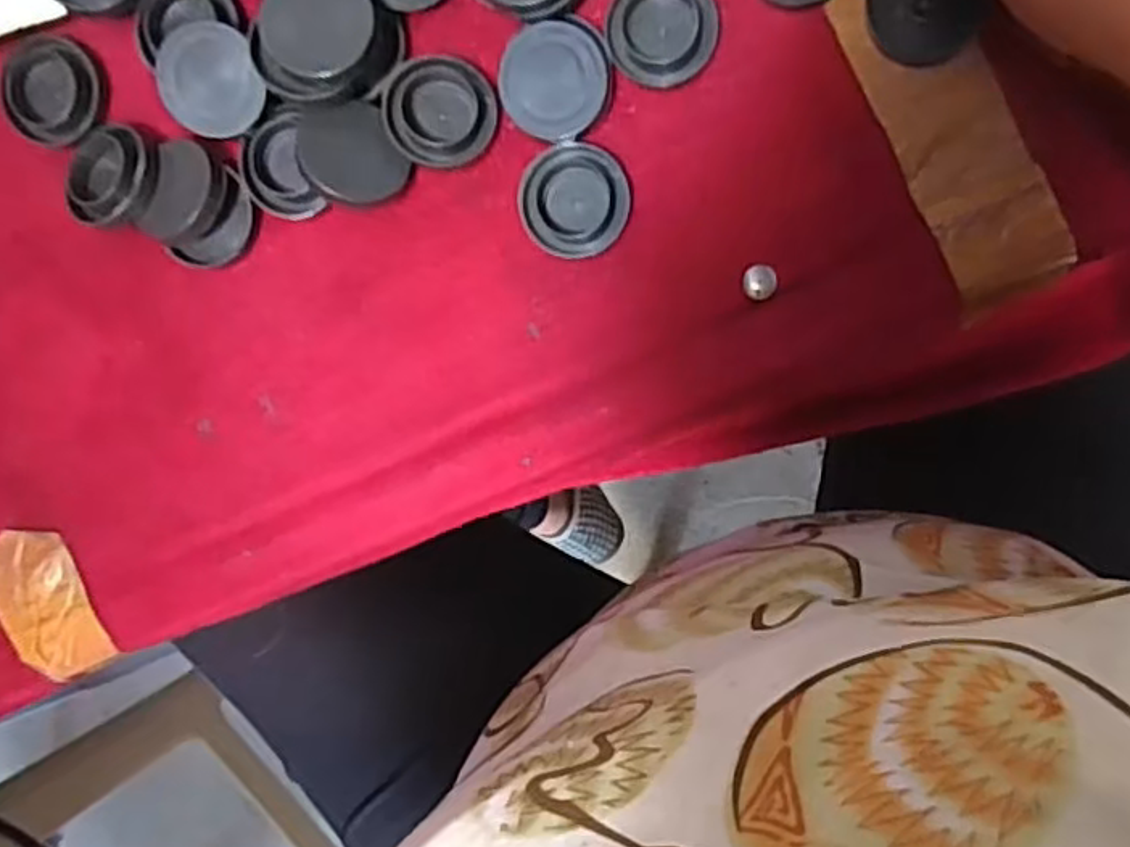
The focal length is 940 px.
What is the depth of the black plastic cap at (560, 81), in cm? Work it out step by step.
Edge pixels: (553, 18), (553, 144)
Actual size ≈ 3.8 cm
Size in the image = 144 - 18 = 126 px
Depth = focal length · actual size / size in the image = 940 · 3.8 / 126 = 28.3 cm
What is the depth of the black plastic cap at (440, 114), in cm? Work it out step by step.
Edge pixels: (381, 112), (499, 112)
Actual size ≈ 3.6 cm
Size in the image = 499 - 381 = 118 px
Depth = focal length · actual size / size in the image = 940 · 3.6 / 118 = 28.7 cm
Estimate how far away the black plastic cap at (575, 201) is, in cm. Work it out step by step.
Edge pixels: (575, 142), (575, 260)
Actual size ≈ 3.6 cm
Size in the image = 260 - 142 = 118 px
Depth = focal length · actual size / size in the image = 940 · 3.6 / 118 = 28.7 cm
